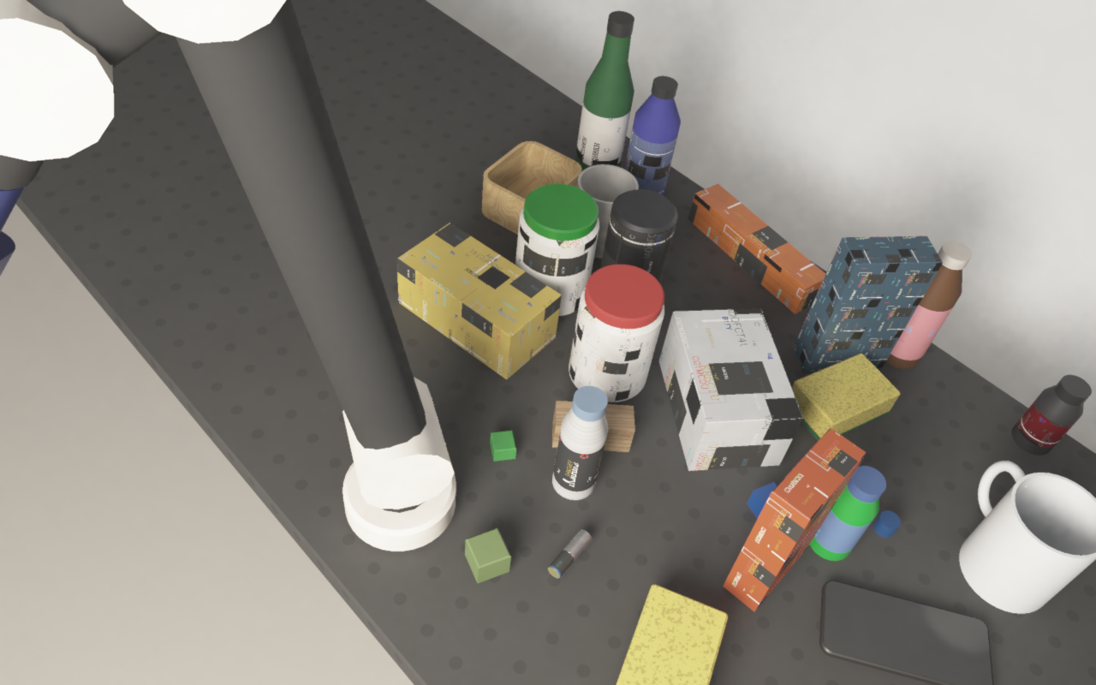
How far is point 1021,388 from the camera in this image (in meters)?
1.298

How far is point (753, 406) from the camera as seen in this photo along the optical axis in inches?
34.20

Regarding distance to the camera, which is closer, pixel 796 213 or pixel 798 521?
pixel 798 521

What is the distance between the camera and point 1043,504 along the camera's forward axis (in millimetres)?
845

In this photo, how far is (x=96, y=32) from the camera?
42.7cm

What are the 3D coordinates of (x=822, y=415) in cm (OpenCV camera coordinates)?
(28.2, 7.5, 93.1)

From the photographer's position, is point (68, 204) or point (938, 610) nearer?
point (938, 610)

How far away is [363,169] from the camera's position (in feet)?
3.858

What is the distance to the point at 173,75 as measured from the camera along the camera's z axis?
1.273 metres

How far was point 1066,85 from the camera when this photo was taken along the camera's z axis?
1059 millimetres

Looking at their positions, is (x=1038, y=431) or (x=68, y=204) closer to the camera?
(x=1038, y=431)

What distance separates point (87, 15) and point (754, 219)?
32.90 inches

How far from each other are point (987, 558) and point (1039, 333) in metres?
0.534

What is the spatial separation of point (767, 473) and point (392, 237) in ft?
1.699

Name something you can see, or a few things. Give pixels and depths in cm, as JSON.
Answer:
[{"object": "mug", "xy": [1018, 555], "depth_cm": 79.2}]

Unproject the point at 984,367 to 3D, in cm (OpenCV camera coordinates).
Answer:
(63.9, 3.7, 132.8)

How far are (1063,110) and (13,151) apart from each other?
3.581 feet

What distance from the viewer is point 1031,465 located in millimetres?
957
